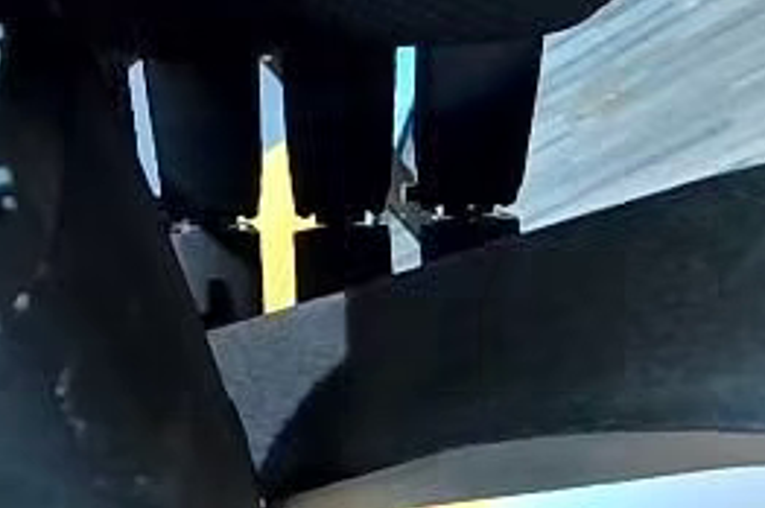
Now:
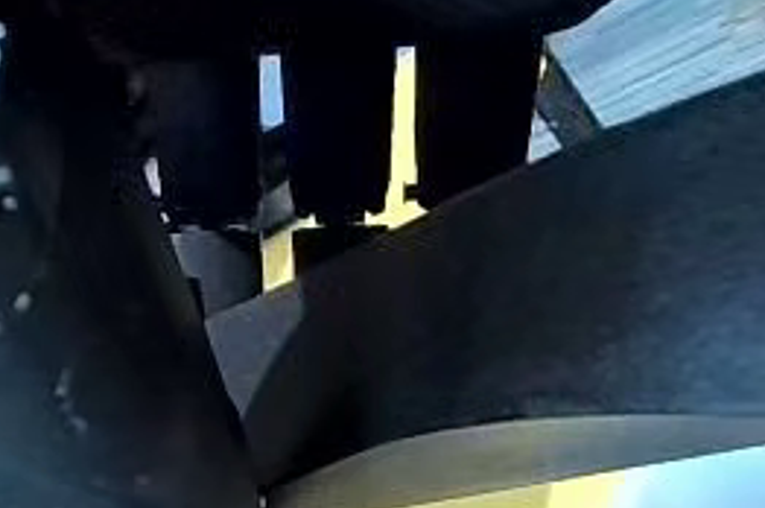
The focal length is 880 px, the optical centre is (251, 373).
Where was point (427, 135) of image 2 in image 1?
on the gripper
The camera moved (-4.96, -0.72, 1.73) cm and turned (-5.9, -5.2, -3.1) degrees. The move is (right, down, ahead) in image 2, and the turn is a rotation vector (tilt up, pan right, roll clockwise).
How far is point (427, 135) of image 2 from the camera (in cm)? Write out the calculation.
Same point in image 1: it moves with the camera, so can't triangulate
Estimated depth ~ 11.9 cm
